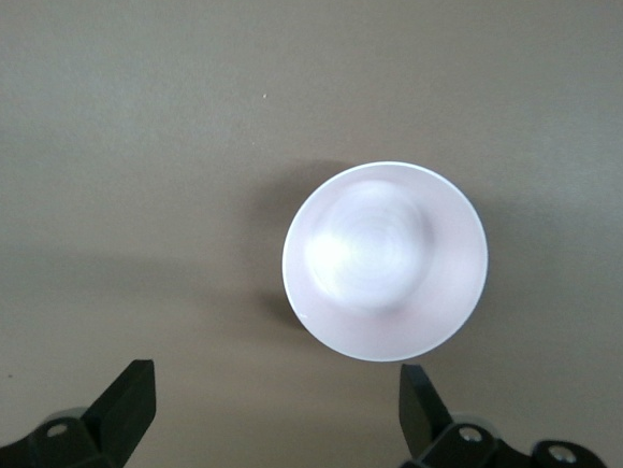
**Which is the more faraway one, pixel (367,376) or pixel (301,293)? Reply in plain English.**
Pixel (367,376), I'd say.

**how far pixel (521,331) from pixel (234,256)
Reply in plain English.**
Approximately 0.215 m.

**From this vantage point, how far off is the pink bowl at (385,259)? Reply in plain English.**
It's 0.291 m away.

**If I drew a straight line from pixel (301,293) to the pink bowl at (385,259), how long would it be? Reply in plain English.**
Estimated: 0.066 m.

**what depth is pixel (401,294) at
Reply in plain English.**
That's 0.291 m.

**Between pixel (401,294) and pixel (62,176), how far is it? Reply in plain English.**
About 0.243 m, straight-line.

